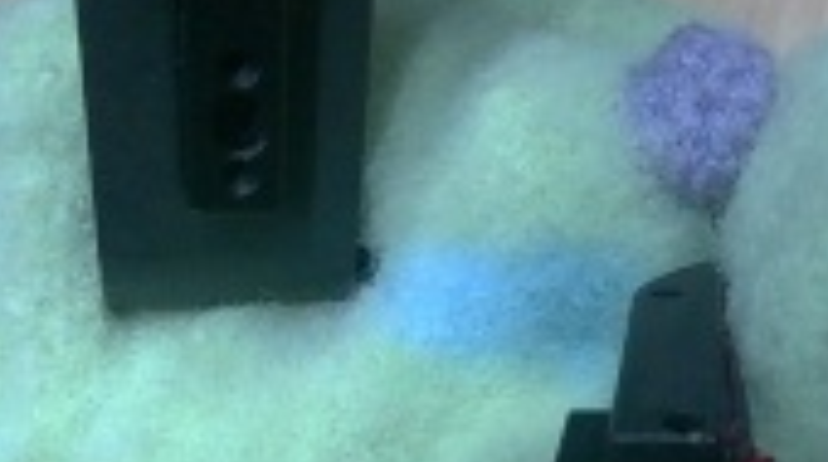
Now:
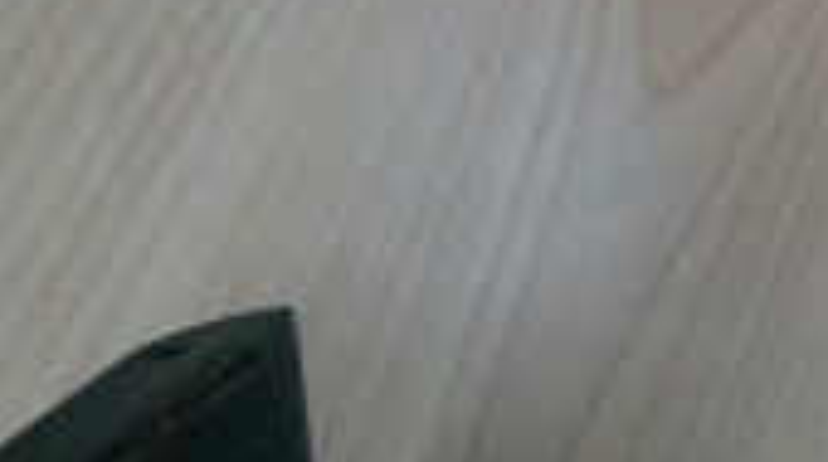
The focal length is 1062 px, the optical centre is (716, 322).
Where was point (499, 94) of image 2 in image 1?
out of view
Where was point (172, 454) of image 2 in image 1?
on the gripper
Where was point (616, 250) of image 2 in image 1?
out of view
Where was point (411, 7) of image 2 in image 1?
out of view
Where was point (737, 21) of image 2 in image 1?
out of view
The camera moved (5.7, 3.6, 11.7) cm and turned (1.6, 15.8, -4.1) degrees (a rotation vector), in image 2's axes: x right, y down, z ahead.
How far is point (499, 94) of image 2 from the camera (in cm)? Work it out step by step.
Match in image 1: out of view, so can't triangulate
Depth ~ 12.6 cm
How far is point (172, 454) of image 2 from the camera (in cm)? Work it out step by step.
Match in image 1: it moves with the camera, so can't triangulate
Depth ~ 7.1 cm
